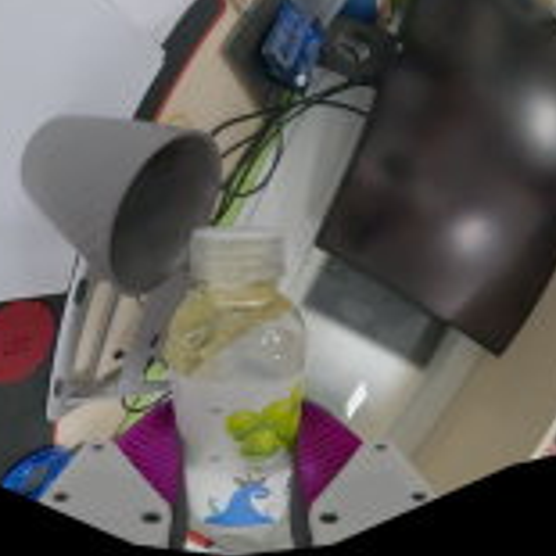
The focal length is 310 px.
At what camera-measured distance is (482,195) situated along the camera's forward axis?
11.99 inches

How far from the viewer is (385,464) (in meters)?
0.083

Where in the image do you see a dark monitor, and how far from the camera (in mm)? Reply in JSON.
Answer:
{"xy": [478, 177], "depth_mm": 300}

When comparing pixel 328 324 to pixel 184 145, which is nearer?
pixel 184 145

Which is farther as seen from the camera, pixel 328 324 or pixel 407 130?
pixel 328 324

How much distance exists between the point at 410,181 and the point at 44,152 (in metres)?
0.351

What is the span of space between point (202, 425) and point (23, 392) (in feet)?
0.786

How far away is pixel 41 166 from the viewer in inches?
4.40

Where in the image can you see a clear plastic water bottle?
(238, 403)

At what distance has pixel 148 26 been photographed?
0.497ft

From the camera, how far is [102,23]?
0.378ft

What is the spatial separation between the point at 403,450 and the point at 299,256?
369 mm

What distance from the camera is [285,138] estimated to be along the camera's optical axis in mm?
431

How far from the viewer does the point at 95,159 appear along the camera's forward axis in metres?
0.102

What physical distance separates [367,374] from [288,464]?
0.372 metres

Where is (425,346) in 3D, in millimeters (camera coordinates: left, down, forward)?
(-226, 103, 432)

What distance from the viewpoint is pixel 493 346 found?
338 mm

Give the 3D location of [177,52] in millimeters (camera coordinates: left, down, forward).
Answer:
(75, -184, 195)

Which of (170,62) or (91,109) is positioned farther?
(170,62)
